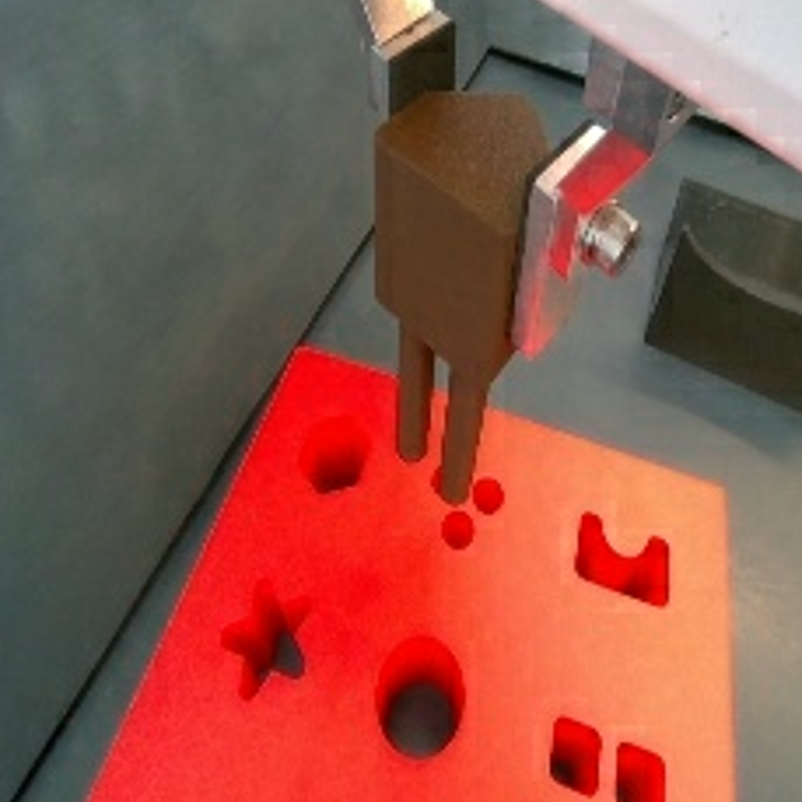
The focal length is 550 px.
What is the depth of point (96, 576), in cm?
26.7
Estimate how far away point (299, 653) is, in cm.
27.1
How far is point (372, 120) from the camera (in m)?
0.431
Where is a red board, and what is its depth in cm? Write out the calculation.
Location: (576, 621)
Opposite edges: (190, 579), (726, 579)
Apparent size = 726 - 190 = 536 px
Actual size ≈ 24.0 cm
Depth = focal length · actual size / apparent size = 550 · 24.0 / 536 = 24.6 cm
